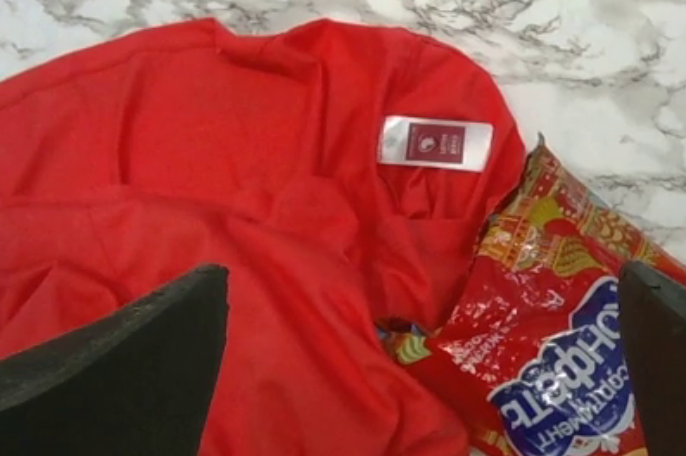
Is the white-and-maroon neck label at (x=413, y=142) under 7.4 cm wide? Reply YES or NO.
YES
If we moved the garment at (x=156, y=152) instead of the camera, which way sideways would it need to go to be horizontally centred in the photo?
right
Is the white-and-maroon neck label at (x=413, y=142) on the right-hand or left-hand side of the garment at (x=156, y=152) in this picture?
right
